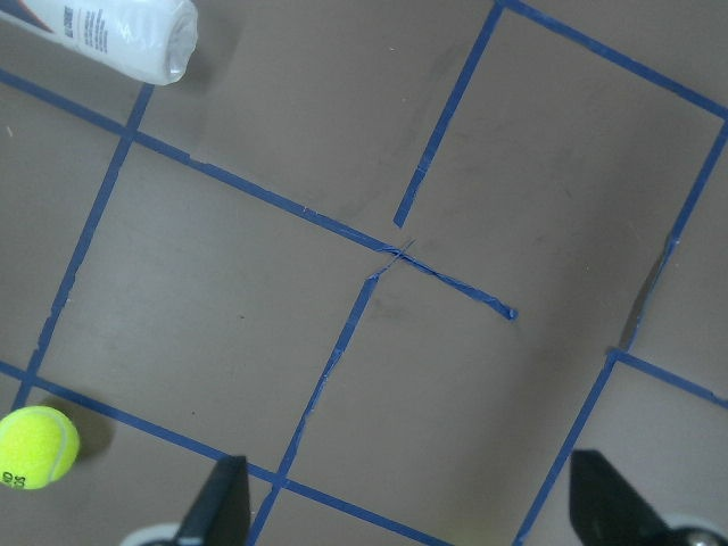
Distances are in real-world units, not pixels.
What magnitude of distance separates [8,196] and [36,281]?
78mm

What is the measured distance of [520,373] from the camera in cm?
49.9

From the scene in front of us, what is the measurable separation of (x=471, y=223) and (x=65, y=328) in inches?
14.94

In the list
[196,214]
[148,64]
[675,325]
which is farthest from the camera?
[675,325]

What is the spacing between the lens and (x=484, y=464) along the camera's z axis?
509mm

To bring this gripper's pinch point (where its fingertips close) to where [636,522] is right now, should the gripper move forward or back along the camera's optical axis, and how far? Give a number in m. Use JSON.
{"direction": "back", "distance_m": 0.051}

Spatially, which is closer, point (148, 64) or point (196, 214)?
point (148, 64)

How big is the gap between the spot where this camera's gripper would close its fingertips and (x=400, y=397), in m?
0.34

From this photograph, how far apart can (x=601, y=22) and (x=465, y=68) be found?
0.13 meters

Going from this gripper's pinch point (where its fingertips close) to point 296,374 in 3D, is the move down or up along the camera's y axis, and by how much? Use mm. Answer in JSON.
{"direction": "down", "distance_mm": 35}

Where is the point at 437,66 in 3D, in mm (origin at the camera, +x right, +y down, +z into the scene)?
(63, -182, 462)

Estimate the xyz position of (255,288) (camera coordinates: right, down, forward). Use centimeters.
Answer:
(-10.0, 1.2, 47.9)

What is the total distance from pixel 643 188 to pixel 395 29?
0.27 meters

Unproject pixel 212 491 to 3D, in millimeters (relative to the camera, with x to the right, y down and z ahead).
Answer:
(-36, 51, 124)

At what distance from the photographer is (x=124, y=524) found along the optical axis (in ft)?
1.64

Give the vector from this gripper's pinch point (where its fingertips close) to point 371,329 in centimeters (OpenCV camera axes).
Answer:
(-0.7, -0.7, 32.8)

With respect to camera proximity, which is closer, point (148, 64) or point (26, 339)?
point (148, 64)

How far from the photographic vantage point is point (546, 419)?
506mm

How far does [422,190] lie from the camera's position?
475mm

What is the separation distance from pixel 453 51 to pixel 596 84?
0.433 ft

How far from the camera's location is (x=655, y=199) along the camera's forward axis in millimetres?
485

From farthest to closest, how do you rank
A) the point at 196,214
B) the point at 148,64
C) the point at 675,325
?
the point at 675,325
the point at 196,214
the point at 148,64

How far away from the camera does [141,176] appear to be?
1.520 feet

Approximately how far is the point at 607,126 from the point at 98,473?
568mm

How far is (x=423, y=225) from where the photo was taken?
1.570 feet

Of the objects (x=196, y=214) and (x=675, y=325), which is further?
(x=675, y=325)

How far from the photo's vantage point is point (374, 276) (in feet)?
1.58
